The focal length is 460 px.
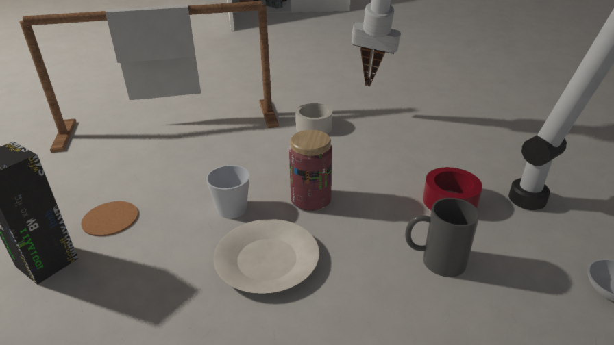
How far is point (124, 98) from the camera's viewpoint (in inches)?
53.76

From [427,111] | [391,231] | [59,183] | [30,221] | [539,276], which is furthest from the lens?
[427,111]

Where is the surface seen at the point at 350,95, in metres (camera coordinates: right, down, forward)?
(0.130, -0.231, 1.367)

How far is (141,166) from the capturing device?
104.8 centimetres

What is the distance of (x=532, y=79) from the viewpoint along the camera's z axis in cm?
146.0

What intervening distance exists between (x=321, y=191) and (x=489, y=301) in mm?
349

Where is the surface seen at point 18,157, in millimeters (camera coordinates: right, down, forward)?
(-425, -22, 673)

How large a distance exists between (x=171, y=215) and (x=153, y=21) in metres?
0.470

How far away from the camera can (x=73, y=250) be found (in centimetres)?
78.6

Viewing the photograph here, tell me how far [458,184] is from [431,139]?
227 millimetres

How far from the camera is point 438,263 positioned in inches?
29.49

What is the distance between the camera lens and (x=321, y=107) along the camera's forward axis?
1.202 metres

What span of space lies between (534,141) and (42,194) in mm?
843

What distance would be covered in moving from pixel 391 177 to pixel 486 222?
0.221 metres

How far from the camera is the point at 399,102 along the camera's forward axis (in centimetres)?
132.4

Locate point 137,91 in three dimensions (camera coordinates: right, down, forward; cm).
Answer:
(-43.3, -20.8, 116.6)

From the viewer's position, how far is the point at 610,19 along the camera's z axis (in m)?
0.686

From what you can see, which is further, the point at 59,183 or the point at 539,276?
the point at 59,183

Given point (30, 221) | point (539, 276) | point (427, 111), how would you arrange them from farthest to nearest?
point (427, 111), point (539, 276), point (30, 221)

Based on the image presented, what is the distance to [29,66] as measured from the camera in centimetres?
160.0

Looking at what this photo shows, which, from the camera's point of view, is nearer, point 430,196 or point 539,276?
point 539,276

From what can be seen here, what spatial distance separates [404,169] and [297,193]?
0.923 feet
